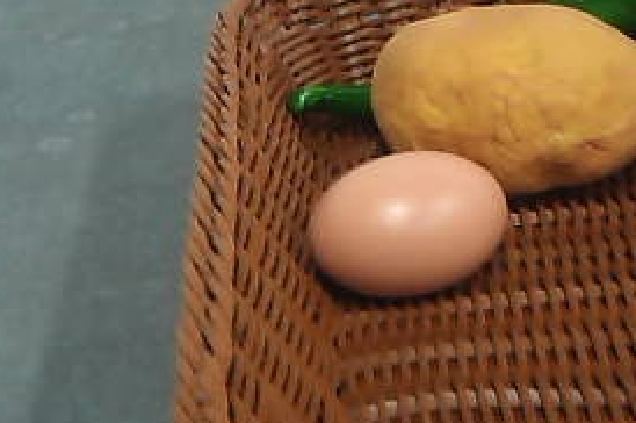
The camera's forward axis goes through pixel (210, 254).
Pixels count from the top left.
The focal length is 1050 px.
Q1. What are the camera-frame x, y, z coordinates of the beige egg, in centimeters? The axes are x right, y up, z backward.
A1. (5.7, 0.9, -30.2)

